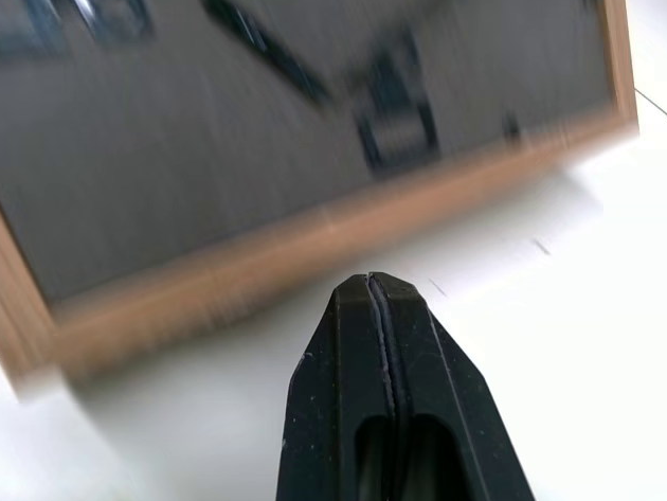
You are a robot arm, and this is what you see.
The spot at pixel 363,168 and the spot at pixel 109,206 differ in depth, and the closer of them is the spot at pixel 109,206.
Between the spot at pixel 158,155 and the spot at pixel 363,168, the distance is 6 cm.
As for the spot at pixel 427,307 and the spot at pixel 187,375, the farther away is the spot at pixel 187,375.
